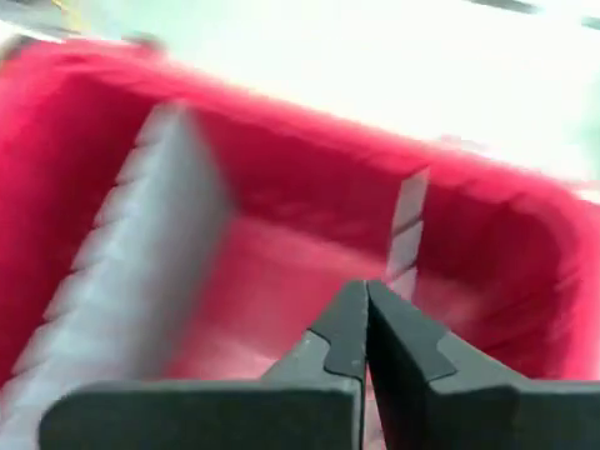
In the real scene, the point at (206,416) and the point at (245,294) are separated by 32.2 cm, point to point.
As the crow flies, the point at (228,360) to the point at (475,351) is 29.6 cm.
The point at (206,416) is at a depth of 3.6 cm.
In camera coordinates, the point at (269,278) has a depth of 35.7 cm.
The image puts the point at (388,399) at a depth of 7.9 cm.
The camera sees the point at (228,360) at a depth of 33.3 cm.
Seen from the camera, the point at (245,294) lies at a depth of 35.3 cm.
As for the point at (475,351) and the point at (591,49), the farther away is the point at (591,49).
